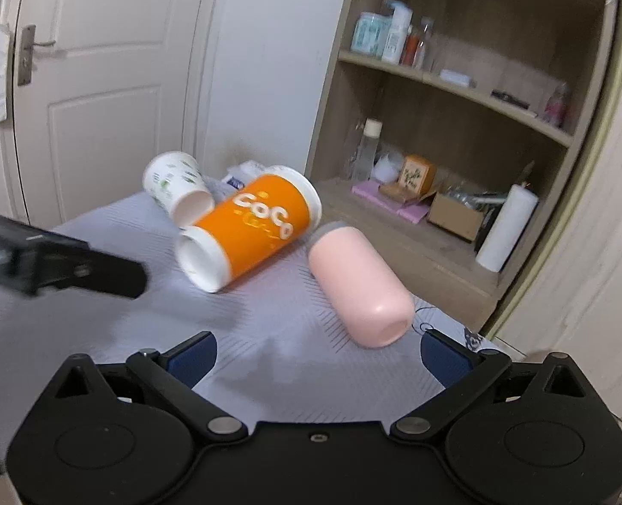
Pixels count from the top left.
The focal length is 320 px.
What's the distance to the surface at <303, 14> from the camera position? Approx. 89.4 cm.
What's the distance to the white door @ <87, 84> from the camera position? Approx. 80.3 cm.
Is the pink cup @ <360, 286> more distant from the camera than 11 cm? Yes.
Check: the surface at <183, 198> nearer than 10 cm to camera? No.
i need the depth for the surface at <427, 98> Approx. 71.1 cm.
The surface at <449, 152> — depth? Approx. 73.3 cm.
